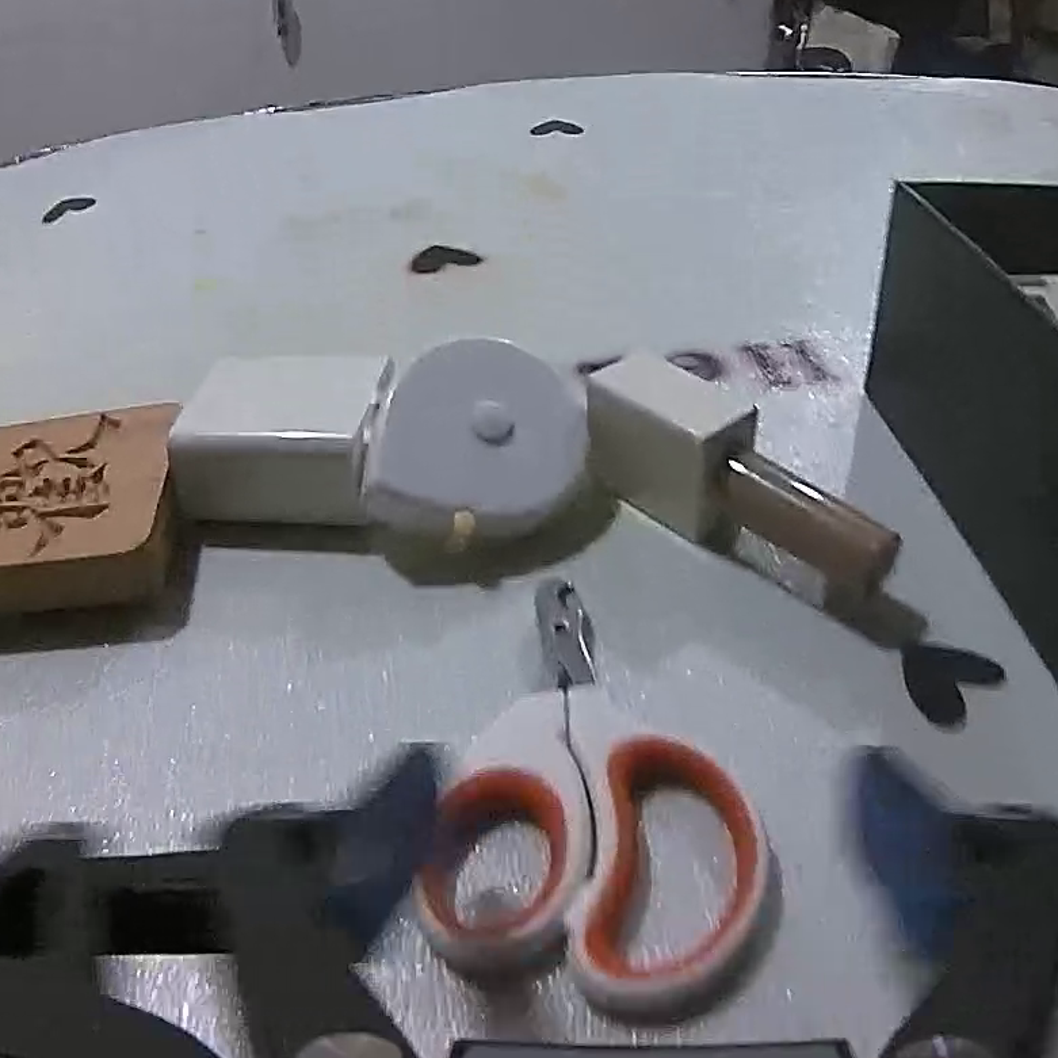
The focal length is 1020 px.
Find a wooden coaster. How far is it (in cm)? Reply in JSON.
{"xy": [37, 516], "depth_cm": 21.2}
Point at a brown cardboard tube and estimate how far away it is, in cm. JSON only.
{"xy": [767, 499], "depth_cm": 22.7}
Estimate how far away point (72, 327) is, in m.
0.325
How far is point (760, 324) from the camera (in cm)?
33.1
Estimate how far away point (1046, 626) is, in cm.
21.3
